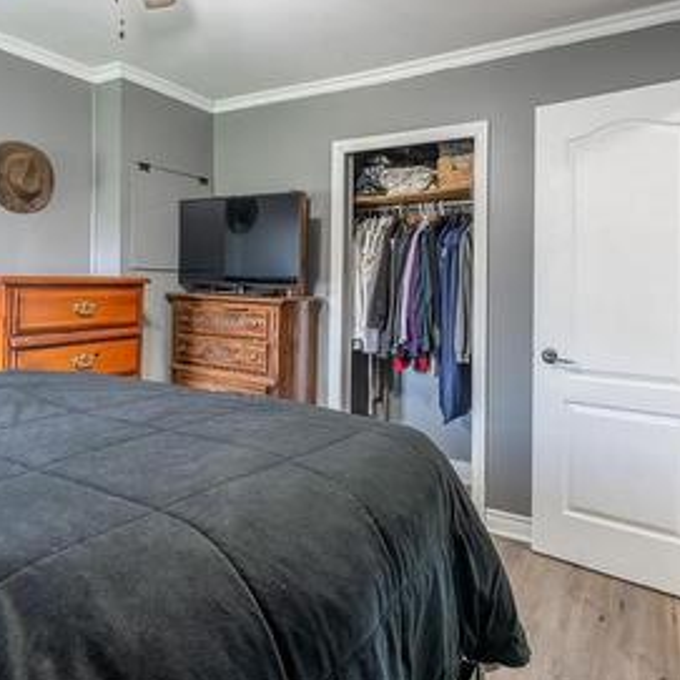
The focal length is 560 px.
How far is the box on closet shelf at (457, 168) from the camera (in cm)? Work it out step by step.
Opposite edges: (455, 140), (454, 190)
True size ≈ 26.1 cm
Apparent size = √((455 - 454)² + (190 - 140)²) = 50 px
Distance = focal length × true size / apparent size = 560 × 26.1 / 50 = 292.3 cm
